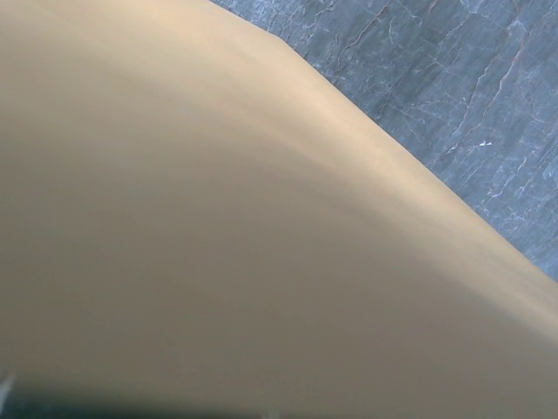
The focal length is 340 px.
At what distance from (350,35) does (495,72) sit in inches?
5.38

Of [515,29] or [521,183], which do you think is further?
[521,183]

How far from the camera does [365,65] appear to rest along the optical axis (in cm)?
26.8

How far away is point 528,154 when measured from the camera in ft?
1.090

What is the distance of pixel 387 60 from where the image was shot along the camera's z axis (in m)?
0.269

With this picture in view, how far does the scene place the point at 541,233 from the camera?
383 millimetres

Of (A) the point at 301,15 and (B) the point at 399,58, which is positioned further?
(B) the point at 399,58

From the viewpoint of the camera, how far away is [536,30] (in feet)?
0.916

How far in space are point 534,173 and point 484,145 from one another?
0.247 feet

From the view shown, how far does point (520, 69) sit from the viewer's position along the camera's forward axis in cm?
29.2

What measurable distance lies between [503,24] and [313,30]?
15.8 centimetres

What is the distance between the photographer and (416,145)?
30.6cm

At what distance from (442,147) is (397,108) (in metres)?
0.062

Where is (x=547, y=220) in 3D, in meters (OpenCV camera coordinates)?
(0.301, 0.011, 0.375)

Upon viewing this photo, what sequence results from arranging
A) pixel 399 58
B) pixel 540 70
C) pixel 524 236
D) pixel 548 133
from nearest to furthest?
pixel 399 58 < pixel 540 70 < pixel 548 133 < pixel 524 236

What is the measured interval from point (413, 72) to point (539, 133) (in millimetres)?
152

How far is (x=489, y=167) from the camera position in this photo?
0.331 metres

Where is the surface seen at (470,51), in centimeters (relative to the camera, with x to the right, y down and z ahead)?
(15.9, -13.1, 27.7)

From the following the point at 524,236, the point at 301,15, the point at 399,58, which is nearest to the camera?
the point at 301,15

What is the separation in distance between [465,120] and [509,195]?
10.7cm

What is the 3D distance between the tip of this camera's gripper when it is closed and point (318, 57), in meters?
0.180

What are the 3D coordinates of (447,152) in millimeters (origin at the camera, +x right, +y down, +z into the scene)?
(158, -54, 315)

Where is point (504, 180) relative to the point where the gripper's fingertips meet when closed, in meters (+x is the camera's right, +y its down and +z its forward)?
(0.231, -0.051, 0.192)

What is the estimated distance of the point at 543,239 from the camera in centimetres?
38.7

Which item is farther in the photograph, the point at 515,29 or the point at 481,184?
the point at 481,184
